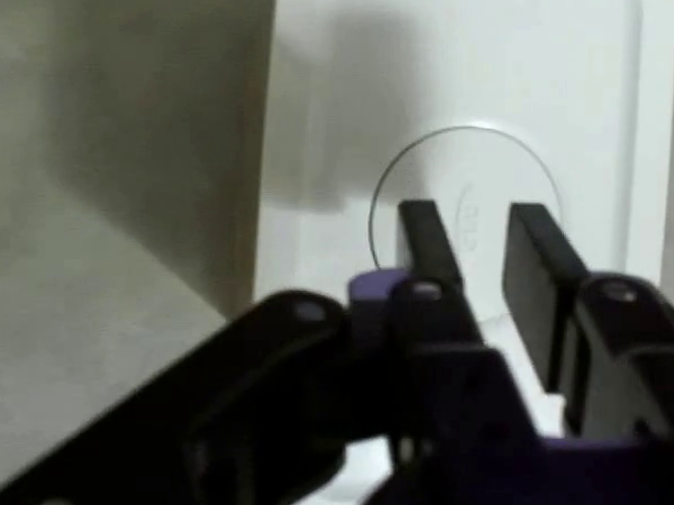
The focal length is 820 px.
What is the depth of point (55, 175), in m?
0.34
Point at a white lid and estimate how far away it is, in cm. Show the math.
Pixel: (479, 30)
Edge pixels: (264, 147), (667, 182)
Apparent size = √((667 − 264)² + (182 − 147)²) = 405 px
True size ≈ 10.5 cm
Distance from the camera = focal length × true size / apparent size = 820 × 10.5 / 405 = 21.3 cm
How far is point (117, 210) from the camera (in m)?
0.35
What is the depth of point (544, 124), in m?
0.21
